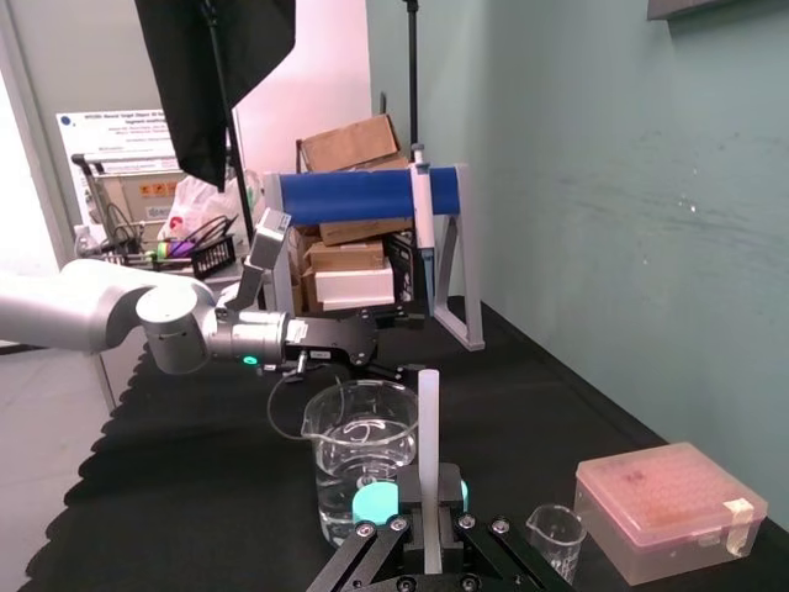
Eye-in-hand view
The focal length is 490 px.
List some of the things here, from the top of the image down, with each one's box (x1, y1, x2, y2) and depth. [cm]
1. black softbox light: [136, 0, 296, 190]; 114.0 cm
2. white paper poster: [57, 110, 179, 223]; 255.8 cm
3. cardboard box: [300, 115, 399, 171]; 188.6 cm
4. cardboard box: [350, 153, 409, 170]; 191.2 cm
5. white plastic bag: [158, 170, 263, 245]; 148.7 cm
6. cardboard box: [321, 218, 412, 247]; 198.2 cm
7. black plastic basket: [191, 234, 235, 280]; 142.3 cm
8. cardboard box: [306, 240, 385, 273]; 193.6 cm
9. white box: [316, 260, 393, 302]; 191.2 cm
10. cardboard box: [301, 269, 323, 313]; 196.7 cm
11. cardboard box: [291, 279, 305, 316]; 239.1 cm
12. white box: [322, 296, 394, 312]; 189.6 cm
13. small glass beaker: [302, 380, 418, 546]; 42.2 cm
14. small glass beaker: [526, 504, 587, 585]; 38.1 cm

